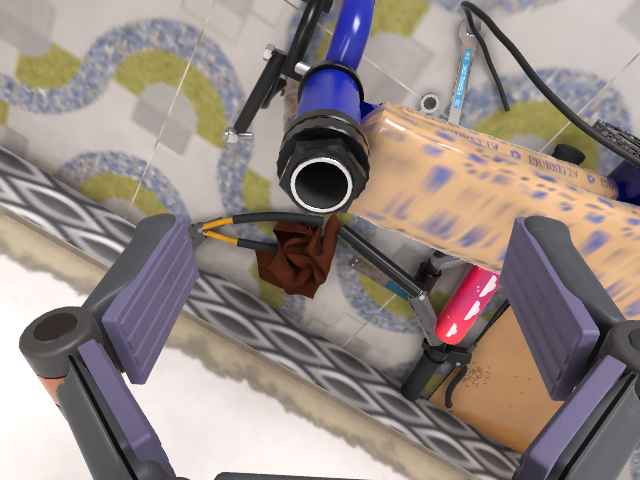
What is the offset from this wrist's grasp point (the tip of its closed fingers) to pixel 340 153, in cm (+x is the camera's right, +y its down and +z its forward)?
(0.0, -3.7, 4.0)

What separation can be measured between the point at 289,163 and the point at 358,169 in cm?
2.8

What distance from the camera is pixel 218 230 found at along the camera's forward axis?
65.1cm

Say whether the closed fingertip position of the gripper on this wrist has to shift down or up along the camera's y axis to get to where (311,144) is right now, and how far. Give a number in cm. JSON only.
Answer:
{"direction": "up", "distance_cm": 4.1}

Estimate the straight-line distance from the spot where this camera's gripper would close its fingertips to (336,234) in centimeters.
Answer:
47.4

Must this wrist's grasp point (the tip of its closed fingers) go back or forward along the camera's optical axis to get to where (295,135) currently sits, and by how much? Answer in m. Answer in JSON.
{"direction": "forward", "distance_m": 0.048}

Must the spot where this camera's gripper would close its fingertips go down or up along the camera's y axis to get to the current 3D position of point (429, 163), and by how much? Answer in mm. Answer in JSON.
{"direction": "up", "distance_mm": 40}

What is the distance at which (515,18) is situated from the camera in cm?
44.5

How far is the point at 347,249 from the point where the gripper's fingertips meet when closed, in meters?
0.49

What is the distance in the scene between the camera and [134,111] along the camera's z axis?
574mm

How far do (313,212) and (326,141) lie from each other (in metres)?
0.03

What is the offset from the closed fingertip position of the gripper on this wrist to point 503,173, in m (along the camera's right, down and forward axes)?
(0.085, -0.036, 0.085)

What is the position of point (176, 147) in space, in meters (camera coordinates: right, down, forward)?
(-0.193, -0.125, 0.591)

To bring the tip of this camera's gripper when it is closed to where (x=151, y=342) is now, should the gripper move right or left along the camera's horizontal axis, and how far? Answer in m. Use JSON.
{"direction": "left", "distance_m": 0.051}

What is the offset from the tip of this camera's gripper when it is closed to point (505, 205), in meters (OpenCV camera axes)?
(0.089, -0.020, 0.092)

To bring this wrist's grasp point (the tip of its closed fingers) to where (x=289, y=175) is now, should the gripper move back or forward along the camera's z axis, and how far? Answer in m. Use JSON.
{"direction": "forward", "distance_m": 0.047}

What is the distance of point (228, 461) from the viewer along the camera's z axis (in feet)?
1.69

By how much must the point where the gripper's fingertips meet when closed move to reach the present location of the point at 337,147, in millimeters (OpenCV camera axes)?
(-1, -39, 39)

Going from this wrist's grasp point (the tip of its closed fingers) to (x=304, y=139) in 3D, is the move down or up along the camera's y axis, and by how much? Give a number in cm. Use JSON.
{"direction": "up", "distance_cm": 4.4}
